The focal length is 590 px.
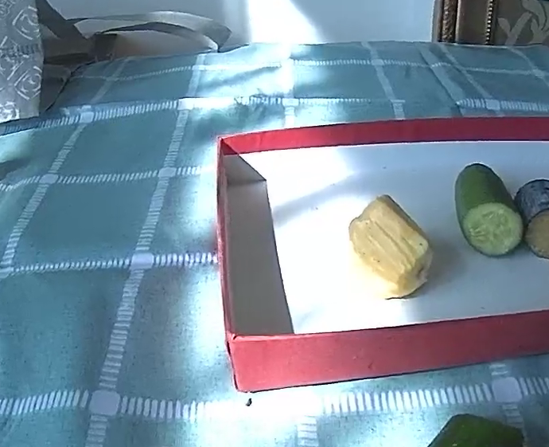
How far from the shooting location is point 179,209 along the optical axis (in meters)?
0.374

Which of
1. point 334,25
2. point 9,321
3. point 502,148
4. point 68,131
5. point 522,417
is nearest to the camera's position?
point 522,417

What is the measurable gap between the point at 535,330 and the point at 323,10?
25.05 inches

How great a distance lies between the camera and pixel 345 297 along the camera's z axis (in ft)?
0.970

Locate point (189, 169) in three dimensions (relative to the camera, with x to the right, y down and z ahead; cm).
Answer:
(-6.0, -3.9, 42.1)

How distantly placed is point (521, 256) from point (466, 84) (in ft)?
0.894

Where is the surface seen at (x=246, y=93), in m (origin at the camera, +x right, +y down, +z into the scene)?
(-0.026, -0.117, 0.524)

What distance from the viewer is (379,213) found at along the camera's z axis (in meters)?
0.279

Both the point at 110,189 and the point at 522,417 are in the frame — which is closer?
the point at 522,417

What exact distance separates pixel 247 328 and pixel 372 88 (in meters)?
0.324

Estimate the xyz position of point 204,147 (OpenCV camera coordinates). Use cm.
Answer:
(-5.3, -5.8, 44.7)

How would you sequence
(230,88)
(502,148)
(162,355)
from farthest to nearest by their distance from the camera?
(230,88)
(502,148)
(162,355)

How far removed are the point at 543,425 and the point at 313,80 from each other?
398 mm

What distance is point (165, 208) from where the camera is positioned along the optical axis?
377 millimetres

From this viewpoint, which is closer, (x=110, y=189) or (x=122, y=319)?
(x=122, y=319)

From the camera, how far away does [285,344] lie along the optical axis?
9.11 inches

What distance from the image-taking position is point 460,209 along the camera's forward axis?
325 millimetres

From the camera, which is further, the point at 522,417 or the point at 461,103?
the point at 461,103

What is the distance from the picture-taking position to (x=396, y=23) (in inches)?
30.57

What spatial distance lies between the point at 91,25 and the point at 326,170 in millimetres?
349

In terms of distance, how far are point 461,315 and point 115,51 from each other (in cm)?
52.7

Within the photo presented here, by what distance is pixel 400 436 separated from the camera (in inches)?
9.01

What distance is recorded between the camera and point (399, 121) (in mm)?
392
